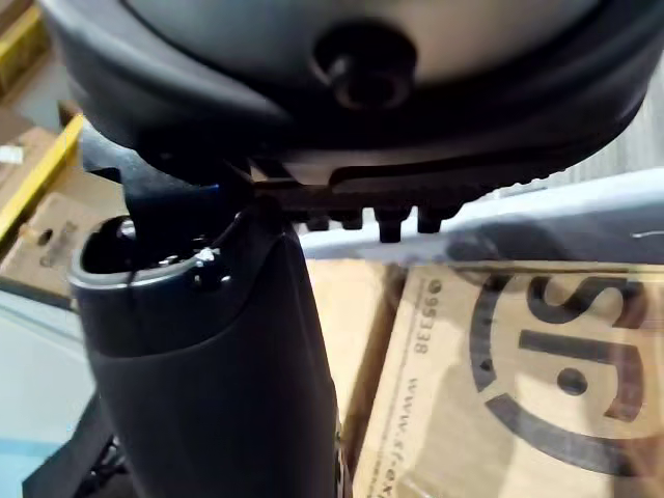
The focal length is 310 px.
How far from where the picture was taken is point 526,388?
0.134 m

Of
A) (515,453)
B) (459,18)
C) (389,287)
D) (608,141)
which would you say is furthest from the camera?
(389,287)

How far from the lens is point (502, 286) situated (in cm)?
15.4

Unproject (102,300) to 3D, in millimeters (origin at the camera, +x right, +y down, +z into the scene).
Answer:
(-37, 7, 48)

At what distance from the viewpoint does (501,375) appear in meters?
0.142

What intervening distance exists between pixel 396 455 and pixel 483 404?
0.053 m

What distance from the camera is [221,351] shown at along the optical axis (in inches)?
2.08

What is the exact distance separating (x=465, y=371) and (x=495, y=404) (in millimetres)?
18

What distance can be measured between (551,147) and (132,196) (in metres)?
0.082

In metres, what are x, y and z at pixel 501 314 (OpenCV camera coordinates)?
(0.078, 0.029, 0.150)

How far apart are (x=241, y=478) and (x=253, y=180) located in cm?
6.0

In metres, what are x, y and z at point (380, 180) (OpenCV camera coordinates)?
(0.009, -0.016, 0.069)

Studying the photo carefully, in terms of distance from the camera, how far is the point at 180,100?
50 millimetres

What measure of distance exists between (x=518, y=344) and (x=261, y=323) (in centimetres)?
13.0

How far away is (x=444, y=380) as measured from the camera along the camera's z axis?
0.158m

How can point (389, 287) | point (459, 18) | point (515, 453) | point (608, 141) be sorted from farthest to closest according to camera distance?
point (389, 287), point (515, 453), point (608, 141), point (459, 18)

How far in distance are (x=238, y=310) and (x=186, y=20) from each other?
4.4 cm

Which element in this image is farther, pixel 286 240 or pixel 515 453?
pixel 515 453

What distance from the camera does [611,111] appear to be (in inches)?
2.18

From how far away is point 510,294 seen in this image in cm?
15.0

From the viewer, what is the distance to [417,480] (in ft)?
0.484

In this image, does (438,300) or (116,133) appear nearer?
(116,133)

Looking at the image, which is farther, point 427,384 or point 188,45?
point 427,384
